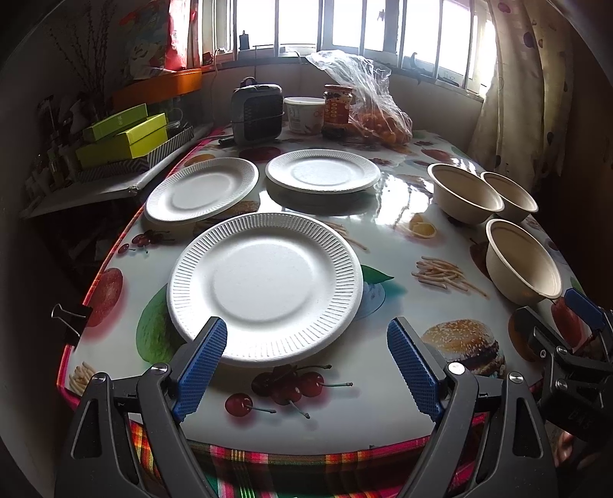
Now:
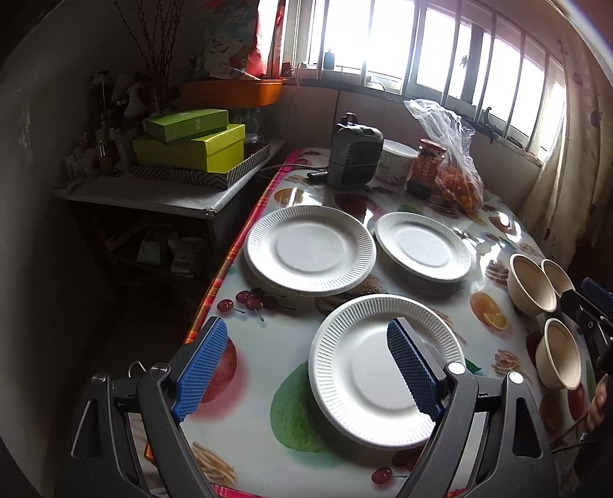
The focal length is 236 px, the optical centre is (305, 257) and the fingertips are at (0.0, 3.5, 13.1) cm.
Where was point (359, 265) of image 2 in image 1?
[237, 192]
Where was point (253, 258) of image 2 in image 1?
[149, 209]
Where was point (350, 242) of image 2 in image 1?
[237, 179]
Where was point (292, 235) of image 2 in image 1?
[188, 186]
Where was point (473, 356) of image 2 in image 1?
[380, 264]
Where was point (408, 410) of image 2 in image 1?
[279, 322]
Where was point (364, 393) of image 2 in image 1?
[224, 306]
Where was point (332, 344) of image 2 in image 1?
[194, 262]
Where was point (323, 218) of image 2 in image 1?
[217, 167]
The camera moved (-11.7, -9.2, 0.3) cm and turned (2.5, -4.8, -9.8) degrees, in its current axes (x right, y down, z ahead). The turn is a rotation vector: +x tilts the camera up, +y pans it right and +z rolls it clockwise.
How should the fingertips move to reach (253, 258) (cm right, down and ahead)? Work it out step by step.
Same point in image 1: (149, 209)
Lens distortion: too large to triangulate
Depth ~ 29.0 cm
Right of the camera = (x - centre x) * depth / focal length = (253 - 305) * 29.0 / 236 = -6.4 cm
Down from the camera = (y - centre y) * depth / focal length = (258 - 257) * 29.0 / 236 = 0.1 cm
From the fingertips = (right, down, depth) - fingertips = (-6.4, 0.1, 29.0) - (0.0, 3.5, 13.1) = (-6.4, -3.4, 15.9) cm
Between the fingers? no
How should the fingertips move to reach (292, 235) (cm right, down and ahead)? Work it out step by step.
Same point in image 1: (188, 186)
Lens distortion: too large to triangulate
Depth ~ 34.1 cm
Right of the camera = (x - centre x) * depth / focal length = (292 - 305) * 34.1 / 236 = -1.9 cm
Down from the camera = (y - centre y) * depth / focal length = (235 - 257) * 34.1 / 236 = -3.2 cm
From the fingertips = (right, down, depth) - fingertips = (-1.9, -3.2, 34.1) - (0.0, 3.5, 13.1) = (-1.9, -6.7, 21.0) cm
Between the fingers? no
